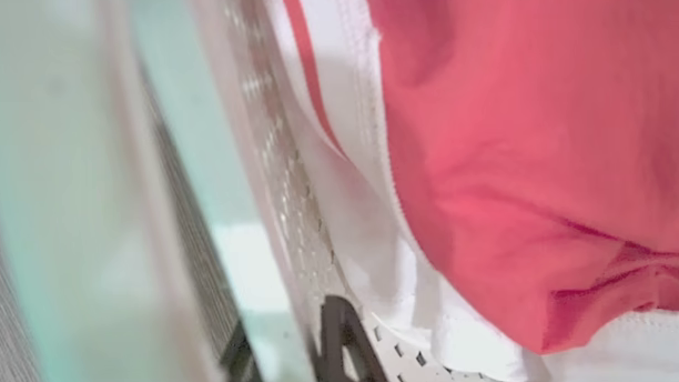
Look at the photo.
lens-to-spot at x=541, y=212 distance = 0.150 metres
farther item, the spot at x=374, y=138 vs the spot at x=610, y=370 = the spot at x=610, y=370
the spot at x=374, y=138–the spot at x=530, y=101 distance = 0.043 metres
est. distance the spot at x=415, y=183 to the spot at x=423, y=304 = 0.047 metres
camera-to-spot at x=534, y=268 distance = 0.151 metres
